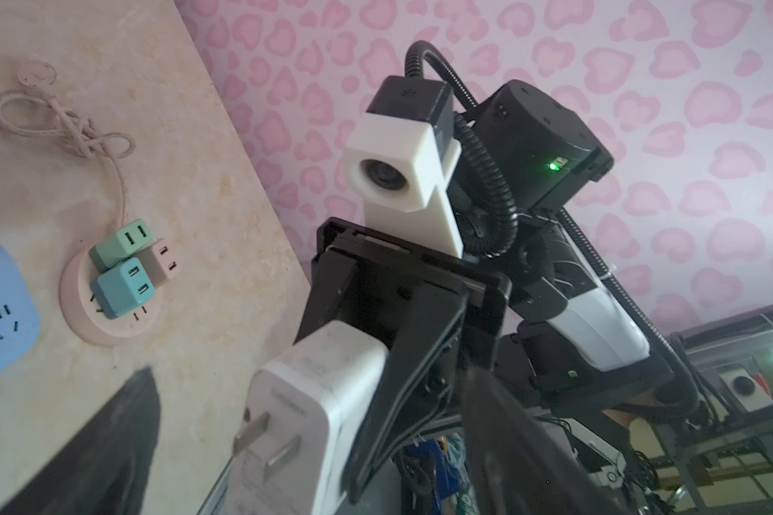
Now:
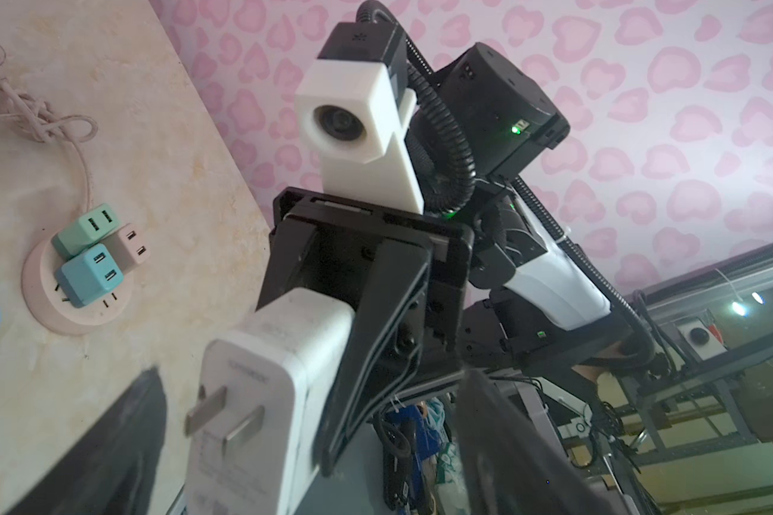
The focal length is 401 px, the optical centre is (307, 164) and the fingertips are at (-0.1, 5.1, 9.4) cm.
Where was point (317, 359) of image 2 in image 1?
[350, 397]
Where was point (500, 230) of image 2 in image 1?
[547, 263]
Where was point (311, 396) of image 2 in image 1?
[344, 430]
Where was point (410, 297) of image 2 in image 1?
[444, 341]
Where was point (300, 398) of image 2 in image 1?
[334, 432]
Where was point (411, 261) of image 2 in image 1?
[447, 307]
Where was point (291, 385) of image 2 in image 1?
[326, 420]
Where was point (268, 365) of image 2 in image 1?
[306, 399]
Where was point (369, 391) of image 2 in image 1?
[398, 427]
